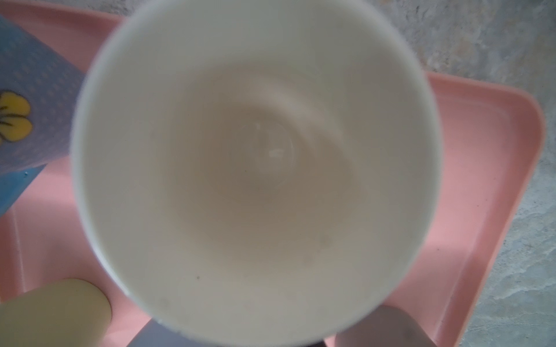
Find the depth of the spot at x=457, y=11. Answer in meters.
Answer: The spot at x=457, y=11 has a depth from the camera of 0.127 m.
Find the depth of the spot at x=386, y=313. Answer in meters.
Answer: The spot at x=386, y=313 has a depth from the camera of 0.163 m.
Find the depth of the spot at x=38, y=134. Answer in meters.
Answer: The spot at x=38, y=134 has a depth from the camera of 0.093 m.
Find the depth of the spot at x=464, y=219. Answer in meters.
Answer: The spot at x=464, y=219 has a depth from the camera of 0.155 m.
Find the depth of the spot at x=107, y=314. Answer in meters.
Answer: The spot at x=107, y=314 has a depth from the camera of 0.168 m.
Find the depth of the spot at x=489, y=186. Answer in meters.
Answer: The spot at x=489, y=186 has a depth from the camera of 0.149 m.
